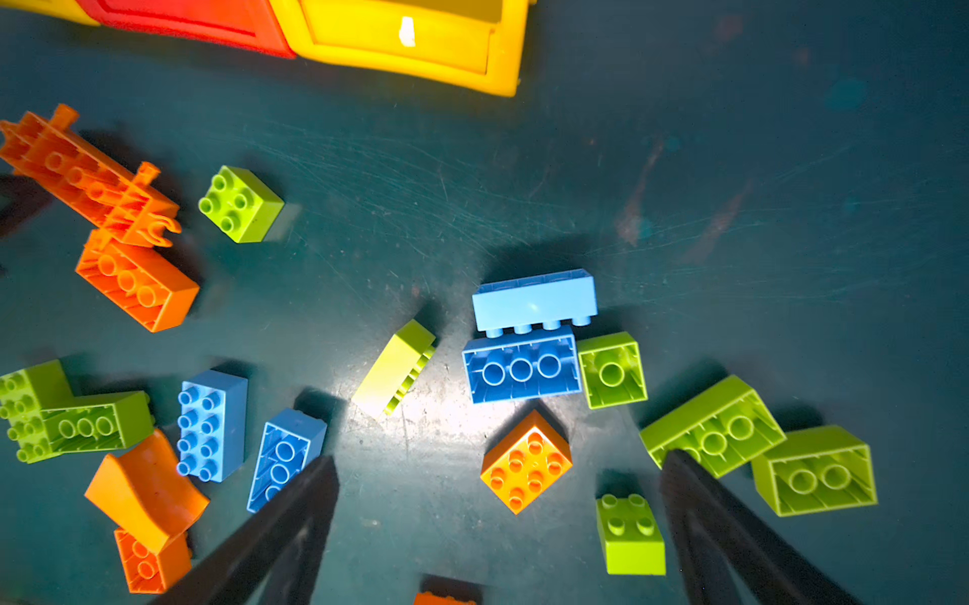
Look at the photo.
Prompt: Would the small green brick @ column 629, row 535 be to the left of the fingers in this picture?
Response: no

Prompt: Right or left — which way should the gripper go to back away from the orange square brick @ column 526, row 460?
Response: left

